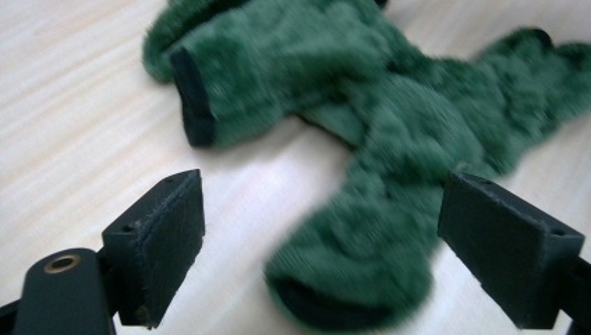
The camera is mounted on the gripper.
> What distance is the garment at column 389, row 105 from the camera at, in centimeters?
15.7 centimeters
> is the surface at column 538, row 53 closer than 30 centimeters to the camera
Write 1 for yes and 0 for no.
1
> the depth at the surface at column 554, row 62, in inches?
7.7 inches
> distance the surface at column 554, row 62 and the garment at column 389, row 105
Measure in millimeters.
129 millimeters
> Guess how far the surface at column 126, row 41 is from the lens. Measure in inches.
8.5 inches
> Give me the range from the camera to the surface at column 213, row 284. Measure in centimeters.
14.2 centimeters
